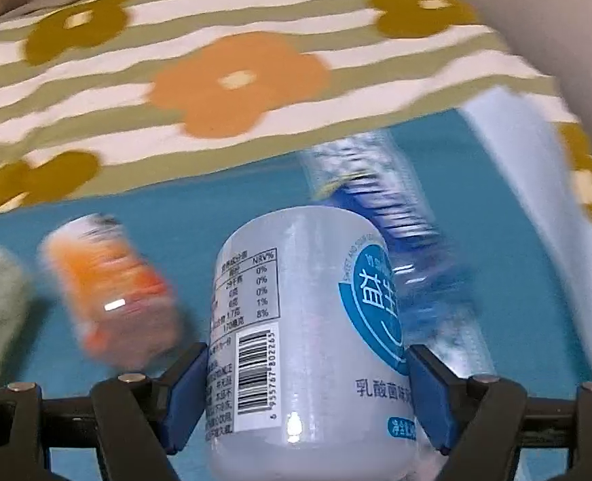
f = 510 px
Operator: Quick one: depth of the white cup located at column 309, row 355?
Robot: Roughly 11.7 cm
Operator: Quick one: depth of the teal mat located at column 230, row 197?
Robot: Roughly 36.7 cm
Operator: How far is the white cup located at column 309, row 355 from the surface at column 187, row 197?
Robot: Roughly 27.3 cm
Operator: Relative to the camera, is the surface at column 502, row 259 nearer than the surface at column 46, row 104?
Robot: Yes
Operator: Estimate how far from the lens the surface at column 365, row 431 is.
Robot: Roughly 10.8 cm
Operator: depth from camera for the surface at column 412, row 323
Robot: Roughly 26.4 cm
